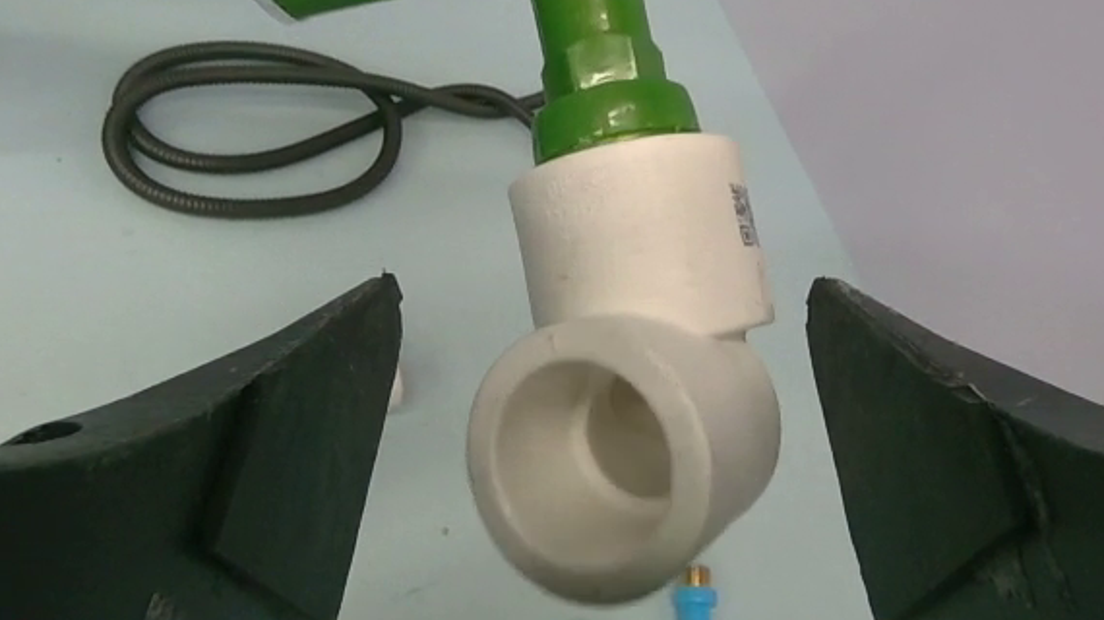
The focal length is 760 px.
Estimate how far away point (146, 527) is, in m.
0.069
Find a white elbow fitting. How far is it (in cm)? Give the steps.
Location: (624, 431)
Endpoints: (604, 145), (634, 598)
Apparent size = sqrt((634 - 604)^2 + (598 - 145)^2) = 454 px
True size ≈ 6.2 cm
Distance from the camera = focal length * true size / apparent size = 760 * 6.2 / 454 = 10.4 cm
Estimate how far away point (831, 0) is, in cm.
74.8
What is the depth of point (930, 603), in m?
0.093
